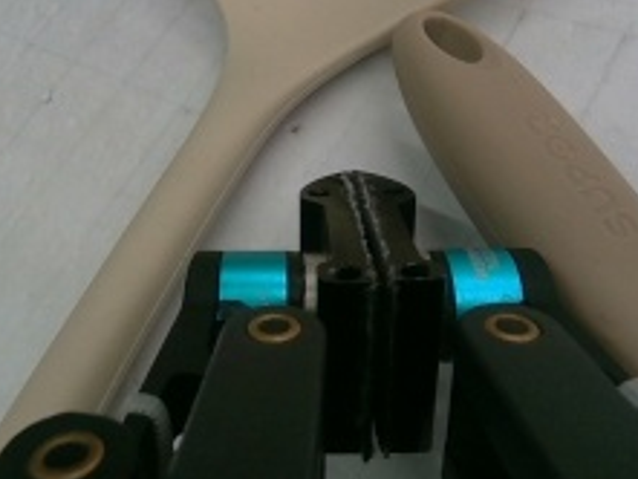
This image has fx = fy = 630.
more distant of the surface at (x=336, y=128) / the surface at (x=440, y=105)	The surface at (x=336, y=128).
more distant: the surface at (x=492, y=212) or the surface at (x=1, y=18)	The surface at (x=1, y=18).
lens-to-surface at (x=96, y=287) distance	4.2 in.
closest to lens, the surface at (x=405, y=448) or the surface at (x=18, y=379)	The surface at (x=405, y=448).
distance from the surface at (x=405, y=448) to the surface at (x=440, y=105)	1.8 in.
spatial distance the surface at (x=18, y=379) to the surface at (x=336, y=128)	3.1 in.
